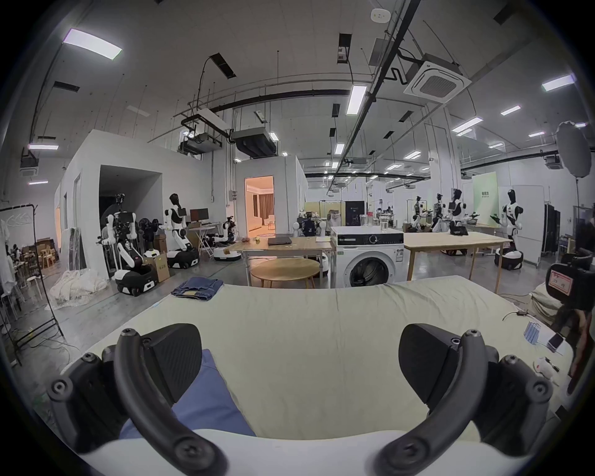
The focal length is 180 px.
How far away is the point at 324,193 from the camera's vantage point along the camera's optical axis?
25.690ft

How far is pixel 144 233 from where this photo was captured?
10.373 feet

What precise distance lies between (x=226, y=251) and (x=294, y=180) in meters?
5.129

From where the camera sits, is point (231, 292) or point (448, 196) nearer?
point (231, 292)

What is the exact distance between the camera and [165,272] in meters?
2.438

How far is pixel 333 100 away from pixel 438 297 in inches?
274.58

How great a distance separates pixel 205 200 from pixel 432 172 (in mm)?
8228

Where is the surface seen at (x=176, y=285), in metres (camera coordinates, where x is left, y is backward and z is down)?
(1.890, -2.268, 0.738)

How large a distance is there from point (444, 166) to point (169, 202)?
349.11 inches

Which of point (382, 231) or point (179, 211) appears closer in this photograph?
point (382, 231)

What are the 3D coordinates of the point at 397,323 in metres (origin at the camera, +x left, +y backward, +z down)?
(-0.411, -0.598, 0.349)

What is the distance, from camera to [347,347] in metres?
0.514

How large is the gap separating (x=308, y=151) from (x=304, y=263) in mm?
7429

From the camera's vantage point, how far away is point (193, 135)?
4142 millimetres

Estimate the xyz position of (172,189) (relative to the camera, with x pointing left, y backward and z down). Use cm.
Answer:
(352.1, -401.5, -136.6)

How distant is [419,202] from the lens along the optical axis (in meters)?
5.572

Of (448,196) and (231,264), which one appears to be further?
(448,196)

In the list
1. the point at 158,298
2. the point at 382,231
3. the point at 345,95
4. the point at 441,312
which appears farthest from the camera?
the point at 345,95

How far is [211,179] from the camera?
5.516 metres

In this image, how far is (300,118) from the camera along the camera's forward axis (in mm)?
6365

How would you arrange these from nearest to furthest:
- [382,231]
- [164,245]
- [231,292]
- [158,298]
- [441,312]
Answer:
[441,312]
[231,292]
[382,231]
[158,298]
[164,245]

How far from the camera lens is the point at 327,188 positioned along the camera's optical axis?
7783 mm

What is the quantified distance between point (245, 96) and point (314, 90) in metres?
2.691
